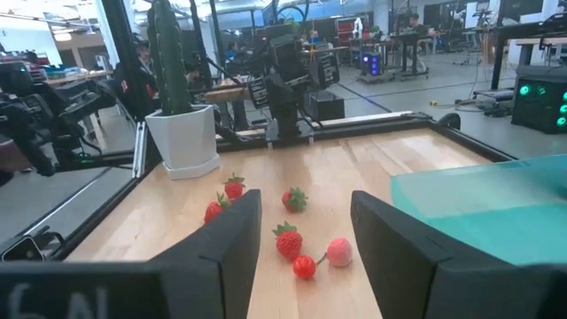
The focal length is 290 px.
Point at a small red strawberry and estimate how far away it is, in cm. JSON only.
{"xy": [294, 198], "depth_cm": 44.7}
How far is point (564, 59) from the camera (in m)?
3.009
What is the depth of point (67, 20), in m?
4.207
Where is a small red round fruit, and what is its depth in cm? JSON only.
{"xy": [304, 264], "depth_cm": 31.6}
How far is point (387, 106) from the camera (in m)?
3.681
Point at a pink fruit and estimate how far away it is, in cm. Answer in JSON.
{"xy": [339, 249], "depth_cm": 33.0}
